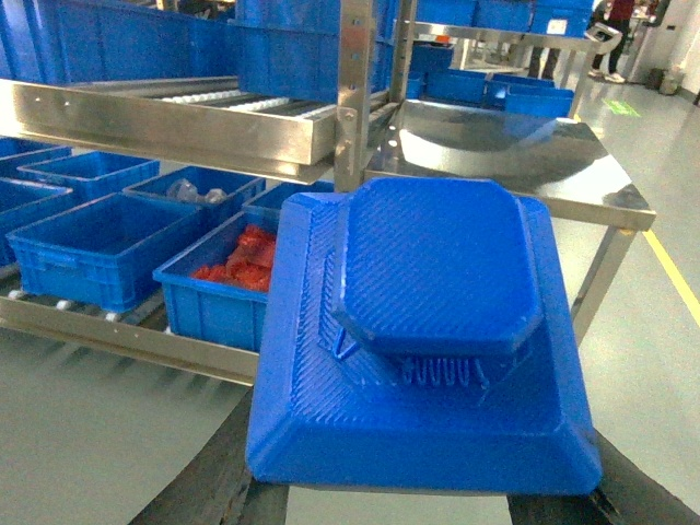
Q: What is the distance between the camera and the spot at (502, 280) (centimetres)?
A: 6.1 centimetres.
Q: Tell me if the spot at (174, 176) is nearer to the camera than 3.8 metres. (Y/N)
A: Y.
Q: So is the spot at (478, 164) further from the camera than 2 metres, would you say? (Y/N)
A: N.
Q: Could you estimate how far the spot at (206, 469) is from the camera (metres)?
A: 0.066 metres.
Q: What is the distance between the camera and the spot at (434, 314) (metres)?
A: 0.059 metres.
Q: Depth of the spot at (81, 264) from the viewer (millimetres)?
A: 1076 millimetres.
